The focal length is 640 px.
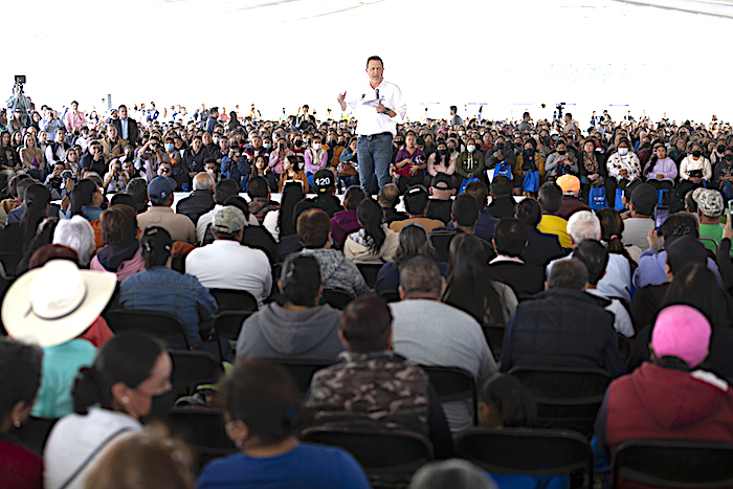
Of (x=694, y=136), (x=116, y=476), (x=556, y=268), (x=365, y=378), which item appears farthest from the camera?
(x=694, y=136)

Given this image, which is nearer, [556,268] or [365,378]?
[365,378]

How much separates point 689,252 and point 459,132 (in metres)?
16.7

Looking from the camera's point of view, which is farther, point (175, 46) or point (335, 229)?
point (175, 46)

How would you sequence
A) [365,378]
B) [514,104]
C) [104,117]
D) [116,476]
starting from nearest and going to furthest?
1. [116,476]
2. [365,378]
3. [104,117]
4. [514,104]

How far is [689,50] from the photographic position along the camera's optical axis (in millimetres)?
29469

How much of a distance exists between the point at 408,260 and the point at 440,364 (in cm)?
57

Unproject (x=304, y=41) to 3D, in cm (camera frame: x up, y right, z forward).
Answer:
(963, -295, 3045)

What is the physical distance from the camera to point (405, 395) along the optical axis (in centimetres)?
201

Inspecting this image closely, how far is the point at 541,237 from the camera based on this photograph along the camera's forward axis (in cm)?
471

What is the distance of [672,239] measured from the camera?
4.21 m

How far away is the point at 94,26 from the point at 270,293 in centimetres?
2451

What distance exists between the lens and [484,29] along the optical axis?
2959 centimetres

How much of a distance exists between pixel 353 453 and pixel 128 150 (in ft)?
32.9

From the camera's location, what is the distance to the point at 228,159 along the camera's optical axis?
1079cm

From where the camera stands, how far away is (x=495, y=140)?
13.1 m

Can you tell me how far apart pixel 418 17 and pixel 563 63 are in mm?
7987

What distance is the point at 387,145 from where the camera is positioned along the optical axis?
8031 mm

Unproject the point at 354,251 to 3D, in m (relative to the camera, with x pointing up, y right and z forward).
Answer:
(-0.05, -0.09, 4.70)

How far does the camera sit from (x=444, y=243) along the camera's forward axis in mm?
4996

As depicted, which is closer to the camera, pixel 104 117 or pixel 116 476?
pixel 116 476

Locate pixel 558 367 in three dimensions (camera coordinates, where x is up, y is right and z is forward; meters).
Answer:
(-0.49, 0.77, 2.59)

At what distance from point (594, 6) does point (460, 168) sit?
1748 centimetres
